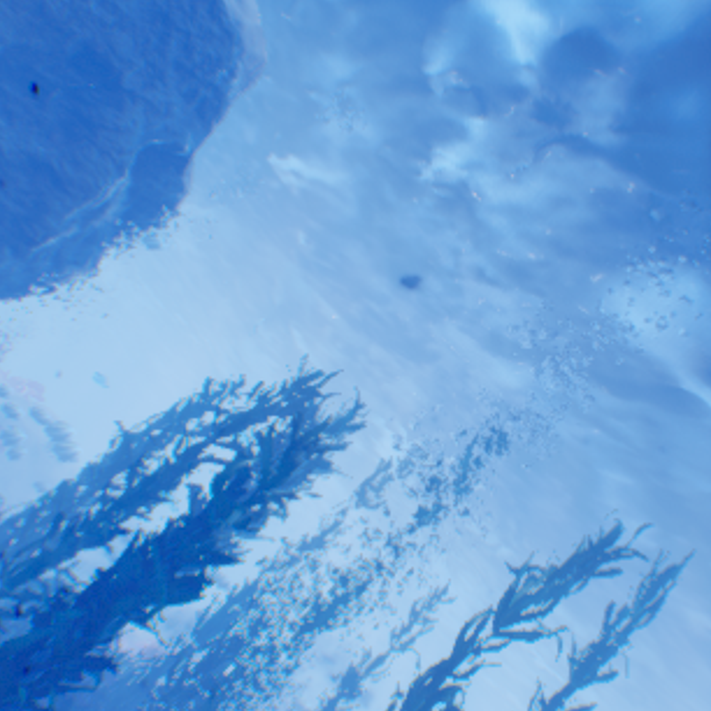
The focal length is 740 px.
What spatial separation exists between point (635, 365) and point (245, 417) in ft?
29.2

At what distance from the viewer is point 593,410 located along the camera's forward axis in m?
17.8

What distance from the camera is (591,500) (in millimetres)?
20980

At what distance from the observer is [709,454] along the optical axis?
49.4ft

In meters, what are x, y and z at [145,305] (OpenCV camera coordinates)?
(-15.28, -3.73, 60.85)

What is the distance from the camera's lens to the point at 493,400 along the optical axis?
72.6 feet

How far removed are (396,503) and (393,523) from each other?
12.7ft

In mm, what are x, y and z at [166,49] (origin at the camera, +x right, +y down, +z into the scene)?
(-2807, -4769, 12486)

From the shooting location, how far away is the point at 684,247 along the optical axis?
12.2 meters

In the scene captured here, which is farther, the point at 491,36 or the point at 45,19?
the point at 491,36

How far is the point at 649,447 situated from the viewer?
1682 cm

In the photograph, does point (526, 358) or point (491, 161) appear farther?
point (526, 358)

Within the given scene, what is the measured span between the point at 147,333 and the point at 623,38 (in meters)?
62.4

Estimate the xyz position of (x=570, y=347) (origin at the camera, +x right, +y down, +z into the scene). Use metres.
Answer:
(5.17, -0.18, 17.01)

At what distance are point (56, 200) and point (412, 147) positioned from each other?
7875 mm

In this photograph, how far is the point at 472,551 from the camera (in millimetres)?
33688

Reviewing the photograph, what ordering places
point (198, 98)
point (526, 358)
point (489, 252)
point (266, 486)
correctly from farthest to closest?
point (526, 358) > point (489, 252) > point (198, 98) > point (266, 486)

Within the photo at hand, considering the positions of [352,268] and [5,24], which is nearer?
[5,24]

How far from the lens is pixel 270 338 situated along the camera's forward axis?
125ft

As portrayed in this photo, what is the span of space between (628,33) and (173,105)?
7.35m

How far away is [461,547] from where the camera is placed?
34717mm

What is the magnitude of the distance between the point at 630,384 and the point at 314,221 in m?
12.4

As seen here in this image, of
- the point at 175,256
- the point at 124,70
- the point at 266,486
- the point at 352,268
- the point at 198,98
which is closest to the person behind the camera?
the point at 266,486
